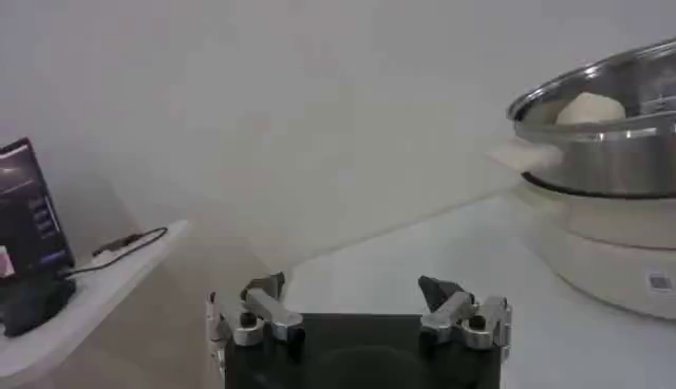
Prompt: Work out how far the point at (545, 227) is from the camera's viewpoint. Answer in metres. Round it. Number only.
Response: 0.43

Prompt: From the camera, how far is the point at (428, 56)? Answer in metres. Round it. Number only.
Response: 0.64

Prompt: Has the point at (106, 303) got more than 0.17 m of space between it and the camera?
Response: yes

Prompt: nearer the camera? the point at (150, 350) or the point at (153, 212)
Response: point at (153, 212)

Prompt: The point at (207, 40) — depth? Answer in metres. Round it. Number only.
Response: 0.66

